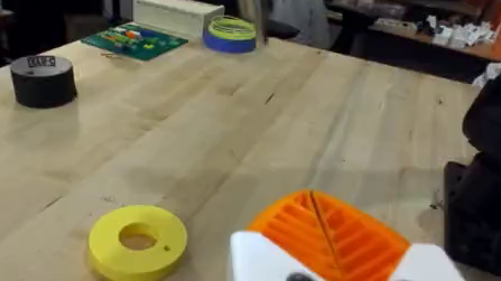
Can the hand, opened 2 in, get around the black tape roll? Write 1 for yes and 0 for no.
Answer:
0
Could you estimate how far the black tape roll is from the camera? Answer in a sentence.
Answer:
The depth is 21.9 in.
